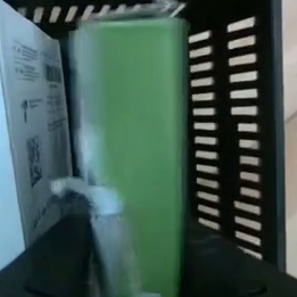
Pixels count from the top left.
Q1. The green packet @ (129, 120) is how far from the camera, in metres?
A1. Depth: 0.072 m.

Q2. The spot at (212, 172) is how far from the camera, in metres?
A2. Depth: 0.183 m.

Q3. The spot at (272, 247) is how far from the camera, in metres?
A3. Depth: 0.160 m.

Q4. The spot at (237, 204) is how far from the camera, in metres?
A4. Depth: 0.173 m.

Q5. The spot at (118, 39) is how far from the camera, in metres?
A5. Depth: 0.068 m.

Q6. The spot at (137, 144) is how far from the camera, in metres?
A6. Depth: 0.073 m.

